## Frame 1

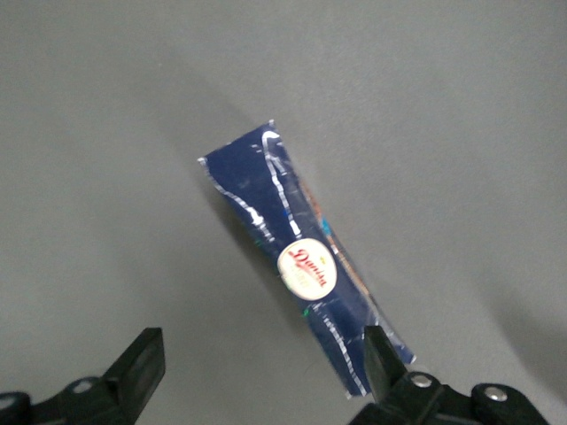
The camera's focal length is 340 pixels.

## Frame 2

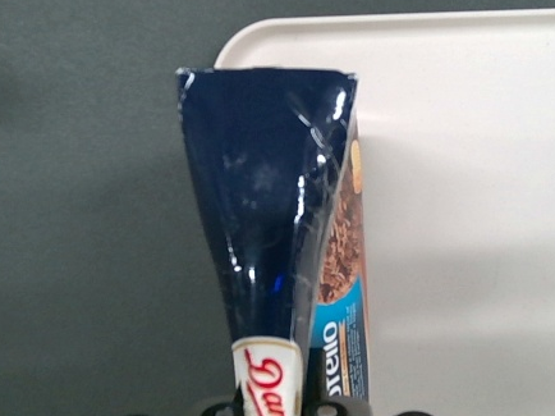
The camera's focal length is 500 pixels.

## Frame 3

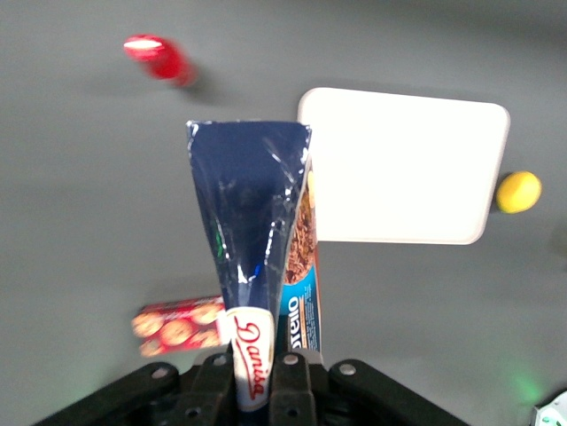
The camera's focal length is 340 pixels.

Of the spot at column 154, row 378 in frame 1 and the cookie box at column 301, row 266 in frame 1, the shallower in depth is the spot at column 154, row 378 in frame 1.
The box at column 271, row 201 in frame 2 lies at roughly 10 cm from the camera.
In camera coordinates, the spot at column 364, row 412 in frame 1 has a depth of 8 cm.
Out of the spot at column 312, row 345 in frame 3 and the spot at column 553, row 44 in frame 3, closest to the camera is the spot at column 312, row 345 in frame 3.
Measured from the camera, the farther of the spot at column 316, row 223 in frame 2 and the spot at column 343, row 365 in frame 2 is the spot at column 343, row 365 in frame 2.
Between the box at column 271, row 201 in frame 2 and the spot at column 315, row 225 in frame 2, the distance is 1 cm.
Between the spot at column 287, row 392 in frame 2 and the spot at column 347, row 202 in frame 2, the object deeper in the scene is the spot at column 347, row 202 in frame 2.
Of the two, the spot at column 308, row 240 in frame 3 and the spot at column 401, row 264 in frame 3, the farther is the spot at column 401, row 264 in frame 3.
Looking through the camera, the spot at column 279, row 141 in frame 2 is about 11 cm away.
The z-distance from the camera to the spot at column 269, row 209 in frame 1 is 17 cm.
